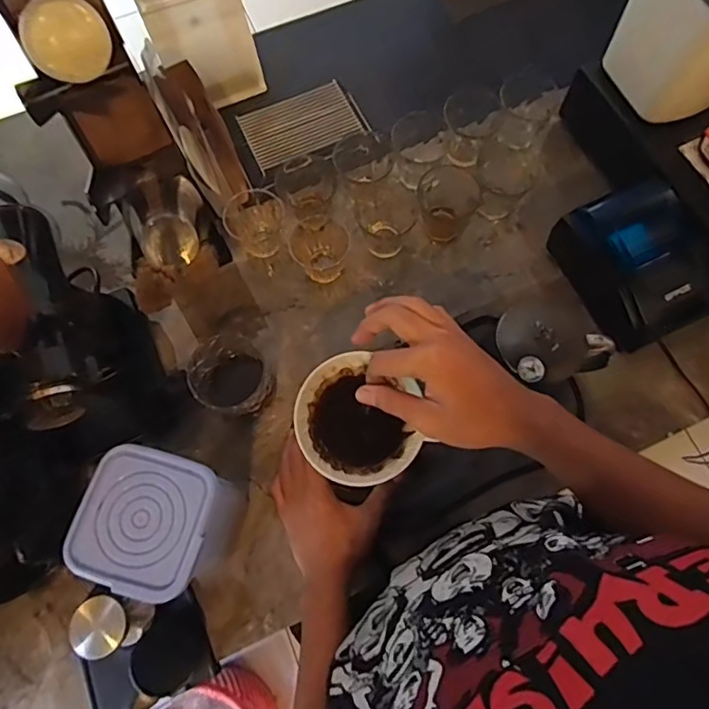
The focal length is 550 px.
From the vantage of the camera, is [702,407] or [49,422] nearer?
[49,422]

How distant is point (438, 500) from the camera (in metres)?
0.661

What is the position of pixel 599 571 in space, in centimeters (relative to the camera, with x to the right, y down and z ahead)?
(12.8, 11.2, 29.5)

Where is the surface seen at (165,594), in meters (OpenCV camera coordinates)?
(-0.146, 0.184, 0.444)

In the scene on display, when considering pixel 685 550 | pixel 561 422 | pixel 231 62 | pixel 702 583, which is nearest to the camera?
pixel 702 583

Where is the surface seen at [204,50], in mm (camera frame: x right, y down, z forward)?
(-208, -422, 729)

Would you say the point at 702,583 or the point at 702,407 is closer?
the point at 702,583

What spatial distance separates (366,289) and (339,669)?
437 millimetres

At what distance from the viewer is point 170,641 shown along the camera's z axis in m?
0.590

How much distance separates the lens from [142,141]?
26.69 inches

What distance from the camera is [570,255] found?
26.62 inches

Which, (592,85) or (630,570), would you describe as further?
(592,85)

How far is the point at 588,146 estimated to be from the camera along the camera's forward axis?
2.457ft

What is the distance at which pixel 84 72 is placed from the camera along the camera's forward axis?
575 millimetres

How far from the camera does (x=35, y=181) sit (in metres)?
0.797

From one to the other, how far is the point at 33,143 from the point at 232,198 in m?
0.363

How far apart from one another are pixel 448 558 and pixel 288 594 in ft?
0.842

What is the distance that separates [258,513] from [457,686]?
388mm

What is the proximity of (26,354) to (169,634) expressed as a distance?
0.319 meters

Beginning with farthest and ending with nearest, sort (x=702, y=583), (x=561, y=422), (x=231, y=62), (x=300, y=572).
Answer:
(x=231, y=62)
(x=300, y=572)
(x=561, y=422)
(x=702, y=583)

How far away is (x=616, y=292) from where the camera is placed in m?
0.637

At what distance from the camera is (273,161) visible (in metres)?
0.718

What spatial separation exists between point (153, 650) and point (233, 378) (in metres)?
0.287
